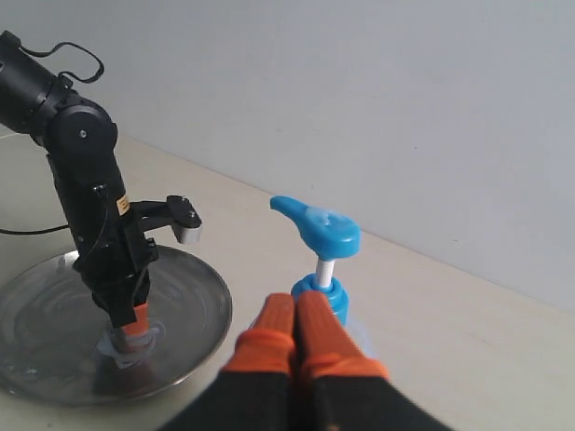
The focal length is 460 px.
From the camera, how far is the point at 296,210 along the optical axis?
254 millimetres

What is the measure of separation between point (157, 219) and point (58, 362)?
189 mm

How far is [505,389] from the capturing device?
0.513 meters

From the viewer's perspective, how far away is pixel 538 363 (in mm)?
554

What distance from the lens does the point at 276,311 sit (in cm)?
10.4

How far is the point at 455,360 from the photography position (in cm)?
54.2

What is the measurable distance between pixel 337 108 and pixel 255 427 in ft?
2.213

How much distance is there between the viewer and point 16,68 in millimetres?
320

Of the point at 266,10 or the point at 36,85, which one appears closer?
the point at 36,85

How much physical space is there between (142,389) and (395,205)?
44.9 cm

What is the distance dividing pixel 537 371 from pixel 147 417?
43.1 centimetres

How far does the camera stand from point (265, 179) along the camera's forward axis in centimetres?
84.0

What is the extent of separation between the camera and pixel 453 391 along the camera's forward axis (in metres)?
0.501

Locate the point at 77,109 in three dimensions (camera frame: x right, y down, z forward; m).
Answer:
(-0.155, -0.079, 0.340)

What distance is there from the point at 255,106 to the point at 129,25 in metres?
0.308

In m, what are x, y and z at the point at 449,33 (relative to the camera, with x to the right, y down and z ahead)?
(0.206, -0.233, 0.581)

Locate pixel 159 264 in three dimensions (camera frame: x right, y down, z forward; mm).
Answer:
(-170, 66, 616)

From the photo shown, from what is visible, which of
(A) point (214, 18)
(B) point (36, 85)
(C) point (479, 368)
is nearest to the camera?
(B) point (36, 85)

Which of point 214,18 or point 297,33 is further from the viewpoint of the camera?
point 214,18

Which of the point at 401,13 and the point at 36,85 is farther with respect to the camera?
the point at 401,13

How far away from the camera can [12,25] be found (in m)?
1.053

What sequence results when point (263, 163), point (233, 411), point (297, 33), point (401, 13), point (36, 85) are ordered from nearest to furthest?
point (233, 411) < point (36, 85) < point (401, 13) < point (297, 33) < point (263, 163)

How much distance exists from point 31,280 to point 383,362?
1.392 ft
